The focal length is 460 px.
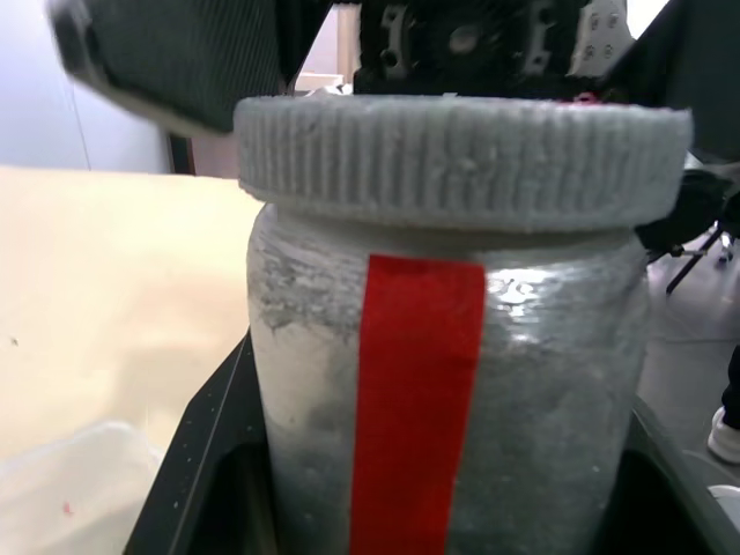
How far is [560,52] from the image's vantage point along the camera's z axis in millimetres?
109

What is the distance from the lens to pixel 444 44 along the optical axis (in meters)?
0.11

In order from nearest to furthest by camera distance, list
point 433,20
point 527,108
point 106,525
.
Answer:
point 527,108 → point 433,20 → point 106,525

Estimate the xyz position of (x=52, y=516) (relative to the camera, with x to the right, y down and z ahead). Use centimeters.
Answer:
(-15.6, 11.7, 22.4)

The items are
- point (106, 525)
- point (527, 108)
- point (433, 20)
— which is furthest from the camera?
point (106, 525)

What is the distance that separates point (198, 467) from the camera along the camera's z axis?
0.06 m

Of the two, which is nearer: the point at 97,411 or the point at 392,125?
the point at 392,125

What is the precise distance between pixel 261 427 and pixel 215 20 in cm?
5.9

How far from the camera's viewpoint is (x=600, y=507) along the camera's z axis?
0.200 feet

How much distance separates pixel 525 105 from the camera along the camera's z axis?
0.170 ft

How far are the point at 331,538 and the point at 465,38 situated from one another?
0.344 feet

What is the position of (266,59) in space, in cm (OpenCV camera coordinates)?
(-1.8, -3.9, 8.1)

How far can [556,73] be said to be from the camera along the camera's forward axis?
0.369 ft

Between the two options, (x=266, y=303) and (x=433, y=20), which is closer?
(x=266, y=303)

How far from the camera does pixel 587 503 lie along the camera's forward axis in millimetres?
60

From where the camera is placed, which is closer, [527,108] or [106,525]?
[527,108]

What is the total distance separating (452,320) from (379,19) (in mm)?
88

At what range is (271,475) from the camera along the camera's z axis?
62 mm

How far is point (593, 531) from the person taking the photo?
0.06 meters

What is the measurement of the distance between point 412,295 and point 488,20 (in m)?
0.08

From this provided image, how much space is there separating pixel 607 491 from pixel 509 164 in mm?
46

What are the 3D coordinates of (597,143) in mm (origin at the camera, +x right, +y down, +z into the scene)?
(27, -16, 53)
